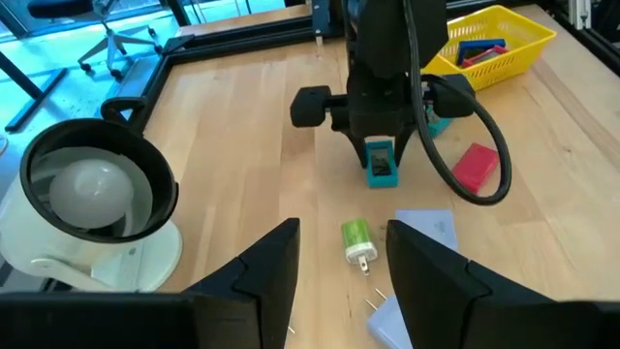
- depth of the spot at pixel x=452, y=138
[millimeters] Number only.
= 403
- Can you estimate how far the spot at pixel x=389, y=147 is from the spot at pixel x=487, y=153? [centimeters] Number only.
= 11.0
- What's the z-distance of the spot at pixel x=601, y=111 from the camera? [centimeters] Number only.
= 39.2
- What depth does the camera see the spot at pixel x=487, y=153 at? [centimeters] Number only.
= 35.8
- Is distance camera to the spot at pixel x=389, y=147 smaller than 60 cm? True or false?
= True
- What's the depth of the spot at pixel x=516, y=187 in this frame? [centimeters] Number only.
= 34.4
